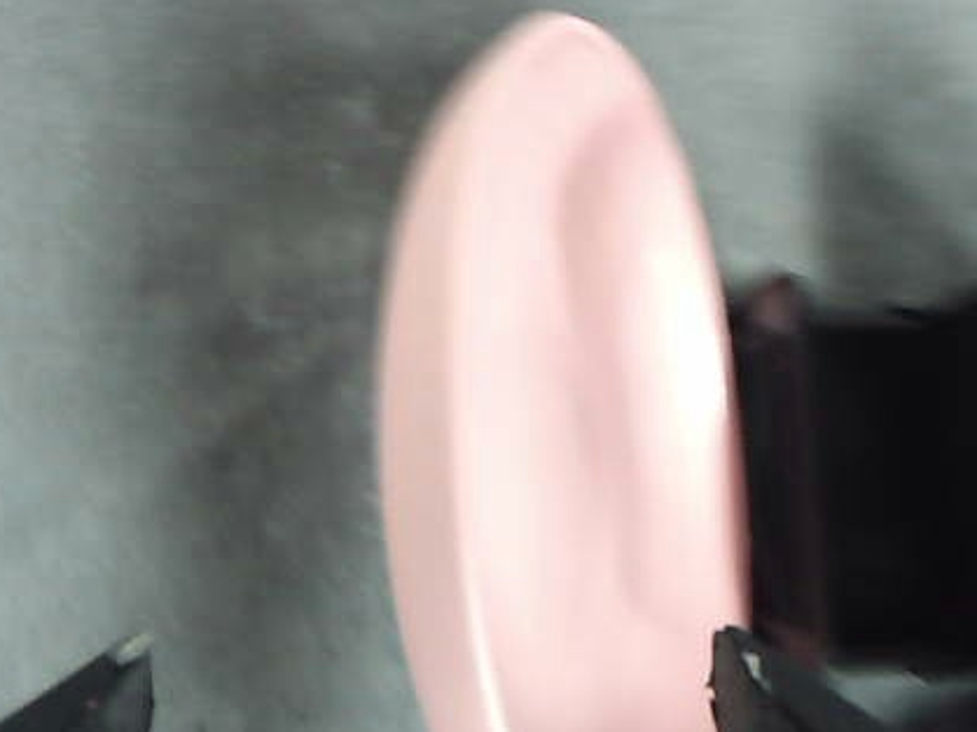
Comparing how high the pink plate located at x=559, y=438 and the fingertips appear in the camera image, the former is higher.
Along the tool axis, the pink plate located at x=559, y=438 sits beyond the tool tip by 14.7 cm.
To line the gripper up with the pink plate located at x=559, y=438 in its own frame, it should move 3.1 cm to the right and 3.1 cm down.
